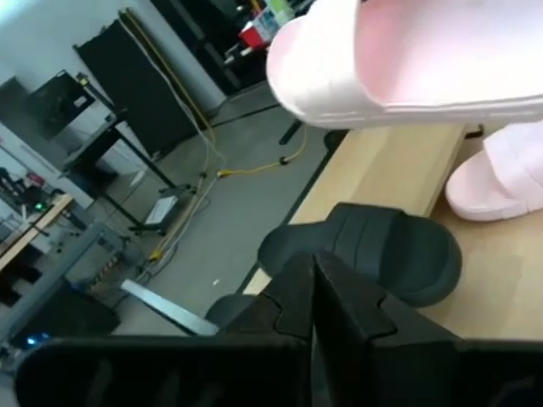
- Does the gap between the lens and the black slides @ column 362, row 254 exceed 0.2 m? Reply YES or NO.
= YES.
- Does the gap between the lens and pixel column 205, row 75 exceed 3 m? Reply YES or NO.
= YES.
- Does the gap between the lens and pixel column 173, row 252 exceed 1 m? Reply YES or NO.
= YES.
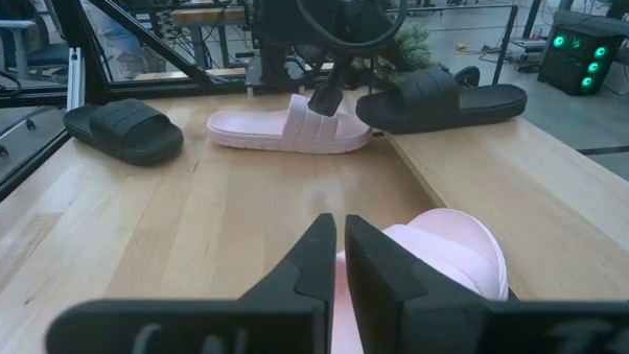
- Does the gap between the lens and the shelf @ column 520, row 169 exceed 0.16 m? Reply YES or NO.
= YES.
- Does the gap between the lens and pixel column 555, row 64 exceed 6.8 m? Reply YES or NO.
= NO.
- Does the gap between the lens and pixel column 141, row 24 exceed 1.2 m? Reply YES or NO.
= NO.
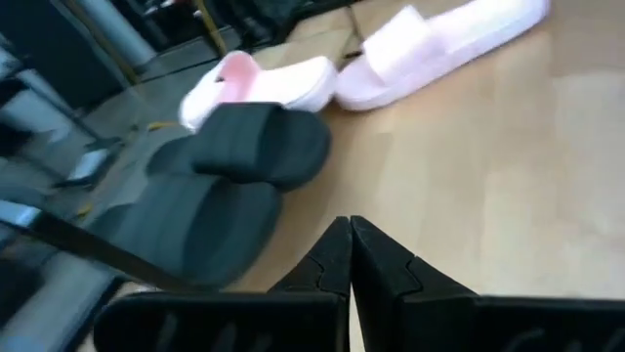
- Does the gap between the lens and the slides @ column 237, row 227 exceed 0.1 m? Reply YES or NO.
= YES.
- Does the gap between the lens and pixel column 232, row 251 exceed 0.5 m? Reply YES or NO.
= NO.
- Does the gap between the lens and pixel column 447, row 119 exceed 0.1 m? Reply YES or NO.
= YES.
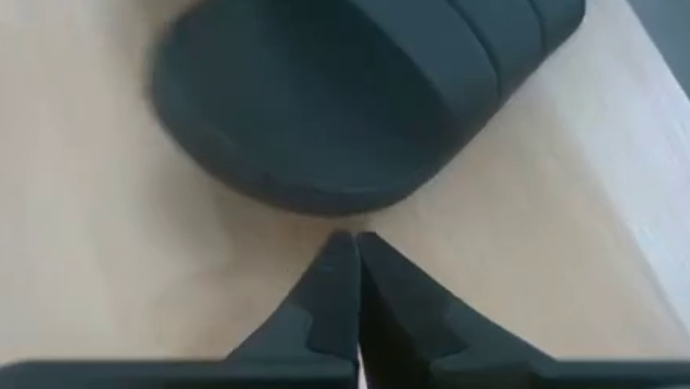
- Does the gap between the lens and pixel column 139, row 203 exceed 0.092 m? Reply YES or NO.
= YES.
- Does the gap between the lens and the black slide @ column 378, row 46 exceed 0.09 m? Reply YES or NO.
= YES.
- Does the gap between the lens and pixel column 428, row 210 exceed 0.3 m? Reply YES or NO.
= NO.
